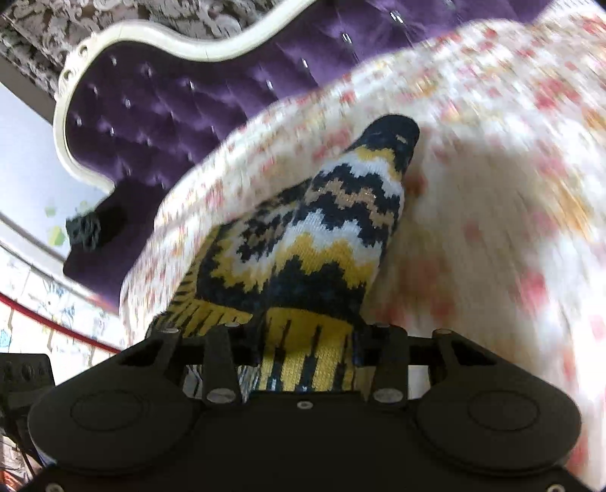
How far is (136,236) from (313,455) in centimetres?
72.4

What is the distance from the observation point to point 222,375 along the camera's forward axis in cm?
6.4

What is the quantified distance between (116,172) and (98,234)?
7.59 inches

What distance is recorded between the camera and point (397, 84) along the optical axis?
0.28 metres

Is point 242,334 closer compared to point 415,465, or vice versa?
point 415,465

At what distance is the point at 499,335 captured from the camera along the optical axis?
111mm

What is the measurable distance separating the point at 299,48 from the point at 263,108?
0.16 metres

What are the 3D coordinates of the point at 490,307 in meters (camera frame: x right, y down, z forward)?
(0.095, 0.031, 0.122)

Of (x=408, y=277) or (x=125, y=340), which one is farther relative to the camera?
(x=125, y=340)

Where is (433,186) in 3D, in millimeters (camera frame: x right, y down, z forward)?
(90, -44, 183)

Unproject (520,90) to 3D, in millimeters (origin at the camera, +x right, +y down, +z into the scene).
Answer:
(187, -137, 163)

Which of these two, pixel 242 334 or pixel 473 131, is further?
pixel 473 131

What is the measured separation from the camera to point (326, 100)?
35.2 centimetres

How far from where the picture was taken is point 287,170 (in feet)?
1.07

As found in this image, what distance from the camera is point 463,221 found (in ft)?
0.51

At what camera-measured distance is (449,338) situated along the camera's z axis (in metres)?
0.08

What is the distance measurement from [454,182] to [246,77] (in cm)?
49.1

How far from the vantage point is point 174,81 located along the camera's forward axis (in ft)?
1.69

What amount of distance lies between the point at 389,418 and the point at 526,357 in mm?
100

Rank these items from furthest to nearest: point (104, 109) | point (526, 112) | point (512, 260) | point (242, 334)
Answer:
point (104, 109) > point (526, 112) > point (512, 260) > point (242, 334)

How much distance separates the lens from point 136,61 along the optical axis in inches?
18.48

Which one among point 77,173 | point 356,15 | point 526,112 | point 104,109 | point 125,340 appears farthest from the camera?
point 77,173

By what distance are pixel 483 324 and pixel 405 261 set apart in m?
0.07
